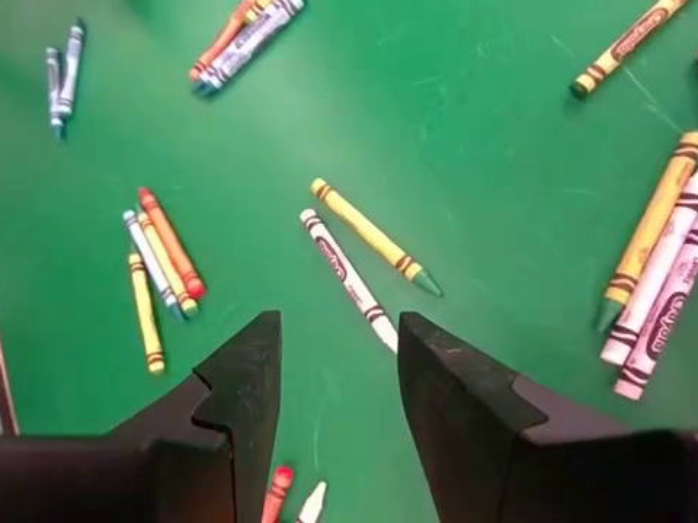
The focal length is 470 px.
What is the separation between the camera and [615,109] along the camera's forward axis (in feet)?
0.740

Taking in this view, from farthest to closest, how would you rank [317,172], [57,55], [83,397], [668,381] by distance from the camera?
[57,55] → [83,397] → [317,172] → [668,381]

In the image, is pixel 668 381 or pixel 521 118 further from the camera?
pixel 521 118

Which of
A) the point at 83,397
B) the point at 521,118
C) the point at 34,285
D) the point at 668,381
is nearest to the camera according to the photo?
the point at 668,381

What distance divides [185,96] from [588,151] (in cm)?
24.7

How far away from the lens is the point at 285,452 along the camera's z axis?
0.795ft

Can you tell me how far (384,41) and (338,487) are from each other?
0.790 ft

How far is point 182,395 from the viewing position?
65 mm

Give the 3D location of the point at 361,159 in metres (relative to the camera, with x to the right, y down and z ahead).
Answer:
(0.006, -0.056, 0.262)

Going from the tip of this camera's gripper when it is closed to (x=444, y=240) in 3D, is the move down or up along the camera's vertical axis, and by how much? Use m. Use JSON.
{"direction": "up", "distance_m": 0.028}

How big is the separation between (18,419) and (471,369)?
0.350 m

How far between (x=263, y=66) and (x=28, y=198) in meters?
0.220

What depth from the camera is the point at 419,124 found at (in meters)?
0.255

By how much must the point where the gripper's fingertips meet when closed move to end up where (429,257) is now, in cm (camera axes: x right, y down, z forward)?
(3.9, -2.0, 12.9)

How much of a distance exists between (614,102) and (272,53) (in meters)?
0.194

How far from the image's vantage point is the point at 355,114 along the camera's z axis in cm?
26.9

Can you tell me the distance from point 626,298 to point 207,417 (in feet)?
0.636

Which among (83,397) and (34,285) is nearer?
(83,397)

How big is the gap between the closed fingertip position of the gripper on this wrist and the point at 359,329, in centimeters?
13.4

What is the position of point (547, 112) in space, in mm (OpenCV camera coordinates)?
(94, -71, 235)

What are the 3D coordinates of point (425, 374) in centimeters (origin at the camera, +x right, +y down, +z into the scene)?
(1.4, 2.1, 9.0)

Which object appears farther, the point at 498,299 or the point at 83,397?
the point at 83,397

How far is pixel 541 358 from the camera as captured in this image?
214 mm

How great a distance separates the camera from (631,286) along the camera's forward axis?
0.666 ft

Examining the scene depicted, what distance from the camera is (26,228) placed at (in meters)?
0.345

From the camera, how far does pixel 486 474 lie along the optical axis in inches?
2.77

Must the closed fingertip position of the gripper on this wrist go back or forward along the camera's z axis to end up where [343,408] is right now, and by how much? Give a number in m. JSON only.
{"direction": "forward", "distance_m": 0.128}
